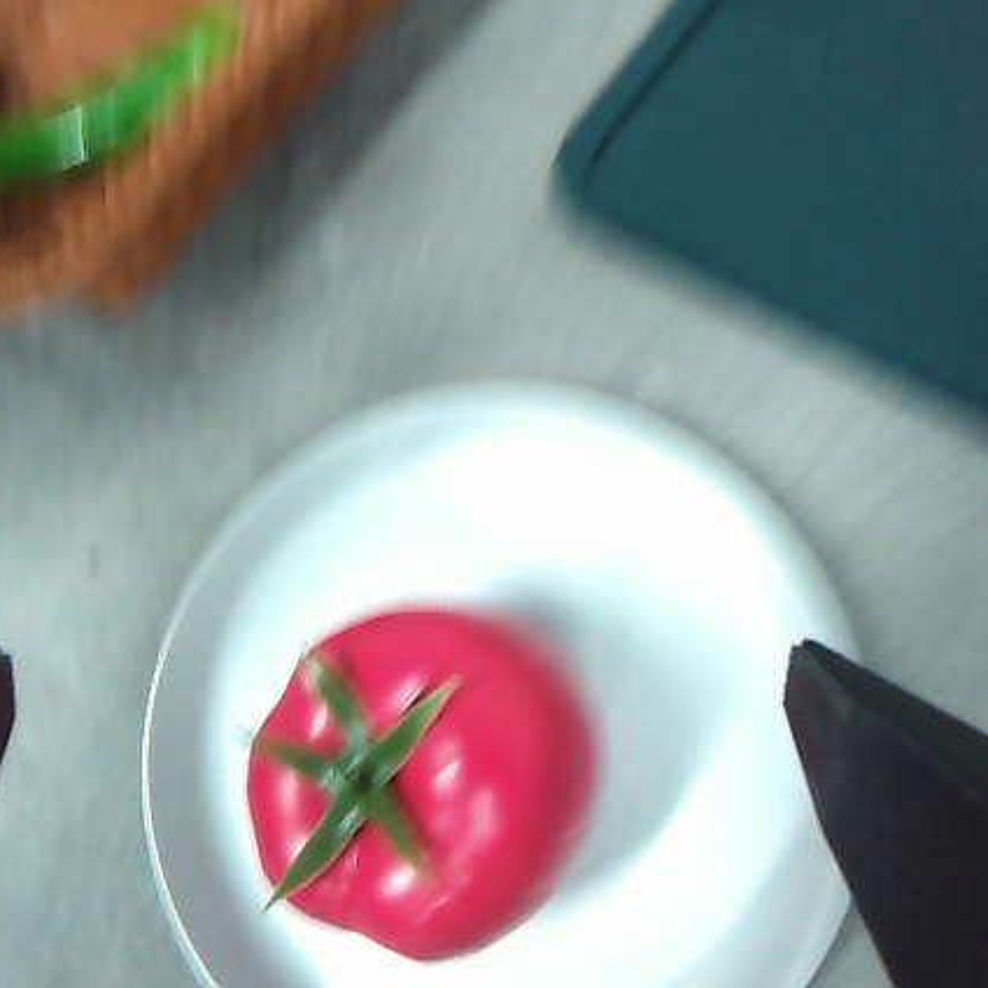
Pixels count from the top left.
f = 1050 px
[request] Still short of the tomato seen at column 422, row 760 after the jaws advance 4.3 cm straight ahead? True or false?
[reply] True.
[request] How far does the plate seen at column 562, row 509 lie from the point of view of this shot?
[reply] About 29.4 cm.
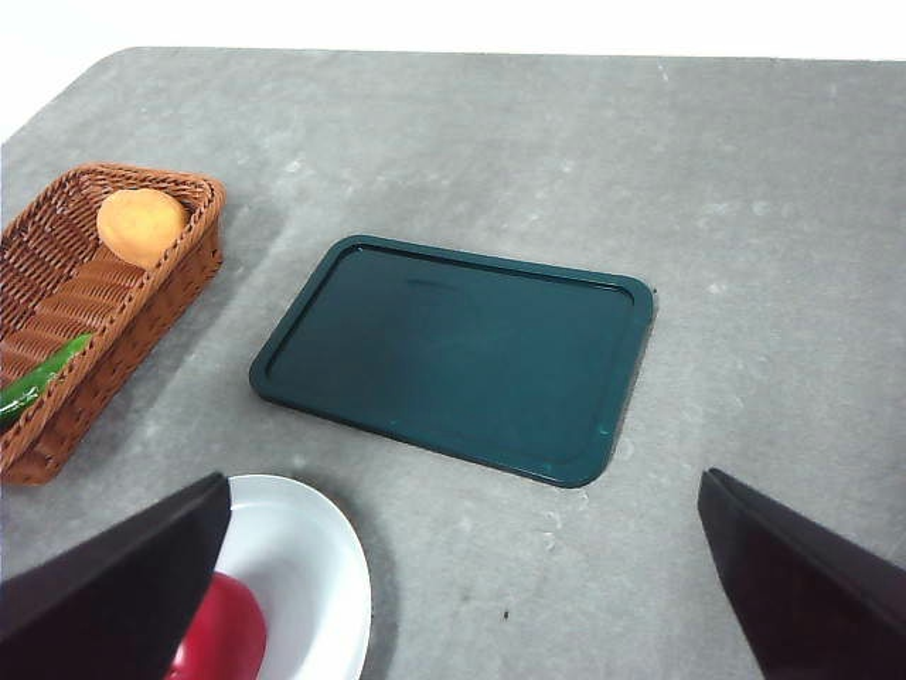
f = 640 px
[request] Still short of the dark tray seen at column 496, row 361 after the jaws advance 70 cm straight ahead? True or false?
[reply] False.
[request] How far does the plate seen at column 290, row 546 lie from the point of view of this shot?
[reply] About 38.2 cm.
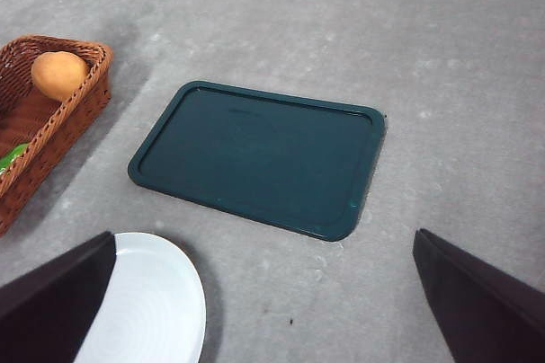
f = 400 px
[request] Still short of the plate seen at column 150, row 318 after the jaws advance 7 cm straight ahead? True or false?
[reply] True.
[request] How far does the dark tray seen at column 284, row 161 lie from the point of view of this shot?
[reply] About 43.2 cm.
